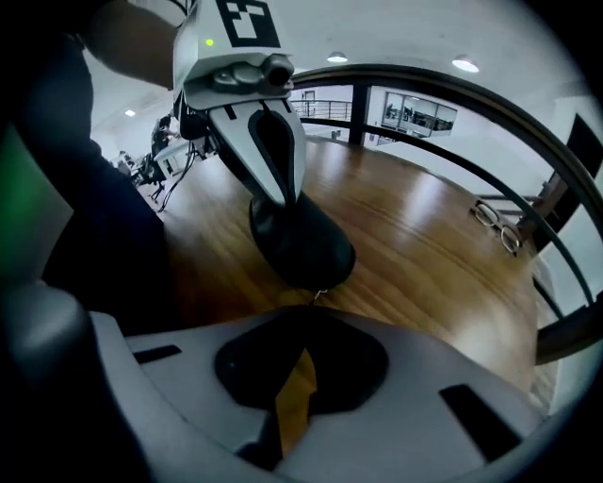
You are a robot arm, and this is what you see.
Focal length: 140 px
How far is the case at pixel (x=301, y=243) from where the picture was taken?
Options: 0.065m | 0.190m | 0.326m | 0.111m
0.111m
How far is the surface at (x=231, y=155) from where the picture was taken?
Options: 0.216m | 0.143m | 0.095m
0.095m
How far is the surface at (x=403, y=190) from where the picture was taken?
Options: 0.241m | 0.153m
0.241m
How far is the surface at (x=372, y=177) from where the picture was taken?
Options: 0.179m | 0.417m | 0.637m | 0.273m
0.273m
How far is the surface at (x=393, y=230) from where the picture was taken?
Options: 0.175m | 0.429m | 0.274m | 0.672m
0.175m
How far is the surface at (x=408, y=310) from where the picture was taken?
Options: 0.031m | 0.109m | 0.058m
0.109m
